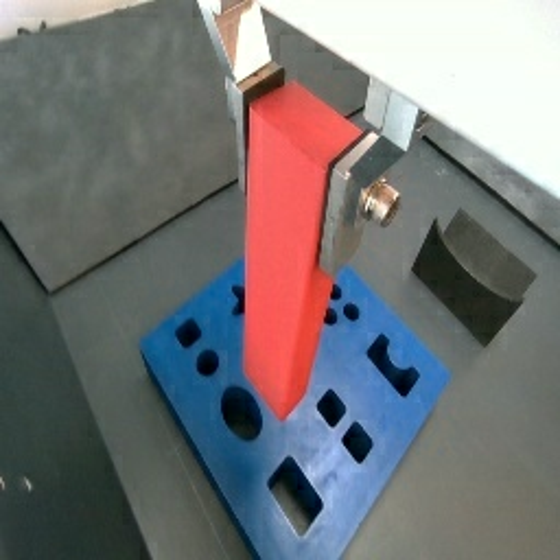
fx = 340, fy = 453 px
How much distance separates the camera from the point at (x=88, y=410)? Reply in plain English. Relative to the camera, the point at (x=88, y=410) sits at a depth of 35.0 cm.
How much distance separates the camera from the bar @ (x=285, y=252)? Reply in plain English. Relative to the camera, the bar @ (x=285, y=252) sits at a depth of 14.7 cm.
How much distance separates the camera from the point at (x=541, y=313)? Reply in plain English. Relative to the camera, the point at (x=541, y=313) sits at a depth of 46.9 cm.
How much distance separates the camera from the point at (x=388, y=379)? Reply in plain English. Relative to the camera, the point at (x=388, y=379) sits at a depth of 37.3 cm.
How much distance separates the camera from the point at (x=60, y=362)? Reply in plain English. Relative to the camera, the point at (x=60, y=362) sits at a depth of 35.1 cm.
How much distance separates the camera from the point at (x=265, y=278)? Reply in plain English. Relative to the camera, the point at (x=265, y=278) sits at a depth of 16.8 cm.
